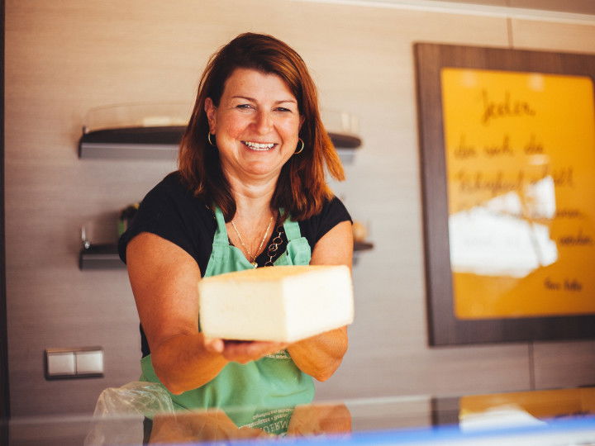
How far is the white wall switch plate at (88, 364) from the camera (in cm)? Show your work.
Edges: (75, 362), (104, 362)
Real size ≈ 7.7 cm
Apparent size = 104 − 75 = 29 px
Focal length ≈ 610 px
Distance from the camera = focal length × real size ÷ apparent size = 610 × 7.7 ÷ 29 = 162.0 cm
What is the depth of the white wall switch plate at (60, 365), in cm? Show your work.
Edges: (45, 364), (75, 364)
Real size ≈ 7.9 cm
Apparent size = 75 − 45 = 30 px
Distance from the camera = focal length × real size ÷ apparent size = 610 × 7.9 ÷ 30 = 160.6 cm
